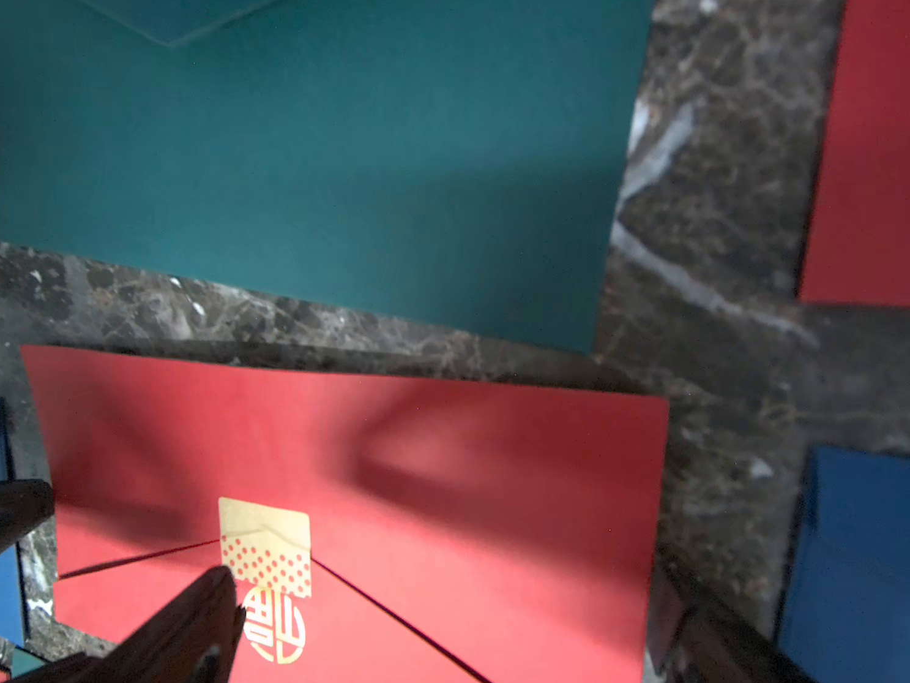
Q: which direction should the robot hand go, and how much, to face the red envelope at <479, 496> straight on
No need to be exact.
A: right by 1 cm, up by 1 cm
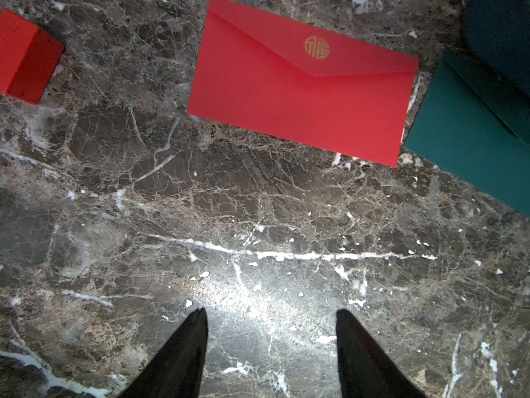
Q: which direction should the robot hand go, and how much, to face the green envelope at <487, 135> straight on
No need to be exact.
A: right by 24 cm, up by 3 cm
